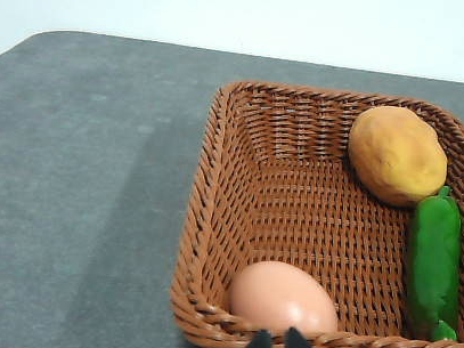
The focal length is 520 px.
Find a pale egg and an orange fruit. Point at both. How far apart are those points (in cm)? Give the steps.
Pale egg: at (284, 299), depth ≈ 23.5 cm
Orange fruit: at (397, 155), depth ≈ 35.7 cm
Gap in the image plane ≈ 11.3 cm
Depth gap = 35.7 - 23.5 = 12.2 cm
Distance = √(gap in the image plane² + depth gap²) = √(11.3² + 12.2²) = 16.6 cm
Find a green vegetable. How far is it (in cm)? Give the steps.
Location: (434, 259)
Opposite edges: (406, 262), (459, 263)
Apparent size = √((459 - 406)² + (263 - 262)²) = 53 px
True size ≈ 3.0 cm
Depth = focal length × true size / apparent size = 520 × 3.0 / 53 = 29.4 cm
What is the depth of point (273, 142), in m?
0.432
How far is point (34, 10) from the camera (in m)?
0.656
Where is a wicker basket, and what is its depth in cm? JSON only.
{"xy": [235, 162], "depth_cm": 35.1}
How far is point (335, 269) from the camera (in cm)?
31.8
